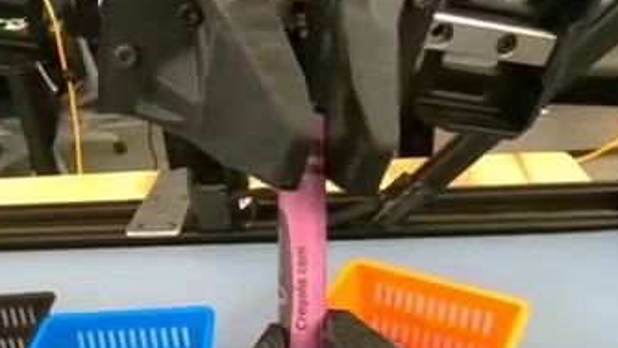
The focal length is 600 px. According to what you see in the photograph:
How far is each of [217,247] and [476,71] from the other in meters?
0.361

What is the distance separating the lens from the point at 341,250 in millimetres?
501

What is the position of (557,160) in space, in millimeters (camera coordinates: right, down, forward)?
(249, -11, 657)

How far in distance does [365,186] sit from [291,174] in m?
0.013

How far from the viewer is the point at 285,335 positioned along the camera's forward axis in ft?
0.302

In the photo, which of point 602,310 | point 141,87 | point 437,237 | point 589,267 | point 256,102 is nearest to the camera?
point 256,102

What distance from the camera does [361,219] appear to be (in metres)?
0.519

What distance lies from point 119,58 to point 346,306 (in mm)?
288

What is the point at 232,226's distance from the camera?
52.3 centimetres

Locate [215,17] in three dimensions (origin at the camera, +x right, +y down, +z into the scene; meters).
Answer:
(-0.018, -0.029, 0.116)

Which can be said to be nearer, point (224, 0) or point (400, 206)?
point (224, 0)

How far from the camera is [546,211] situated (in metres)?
0.537

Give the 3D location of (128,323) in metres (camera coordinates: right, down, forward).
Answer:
(-0.116, 0.095, 0.365)

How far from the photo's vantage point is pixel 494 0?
183mm

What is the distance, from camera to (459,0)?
7.09 inches

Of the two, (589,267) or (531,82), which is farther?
(589,267)

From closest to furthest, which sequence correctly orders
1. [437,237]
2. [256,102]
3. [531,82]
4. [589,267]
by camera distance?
[256,102], [531,82], [589,267], [437,237]

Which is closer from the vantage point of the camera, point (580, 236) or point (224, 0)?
point (224, 0)

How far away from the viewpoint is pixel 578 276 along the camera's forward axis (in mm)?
465

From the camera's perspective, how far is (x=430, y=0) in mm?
153

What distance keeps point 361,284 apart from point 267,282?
96mm

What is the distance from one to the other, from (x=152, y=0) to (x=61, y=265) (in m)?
0.423

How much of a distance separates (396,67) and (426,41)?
63 millimetres
